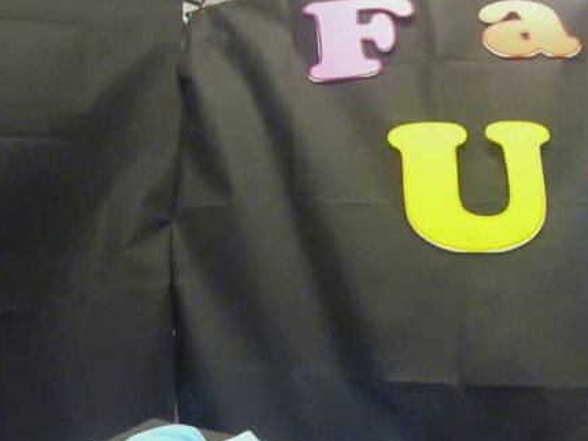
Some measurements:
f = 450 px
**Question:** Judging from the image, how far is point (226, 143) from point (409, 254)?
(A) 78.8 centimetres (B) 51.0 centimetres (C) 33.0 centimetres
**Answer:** (B) 51.0 centimetres

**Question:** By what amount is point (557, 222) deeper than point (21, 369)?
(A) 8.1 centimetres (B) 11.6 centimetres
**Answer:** (B) 11.6 centimetres

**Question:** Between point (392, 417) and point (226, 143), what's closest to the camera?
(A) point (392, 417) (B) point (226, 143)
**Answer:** (A) point (392, 417)

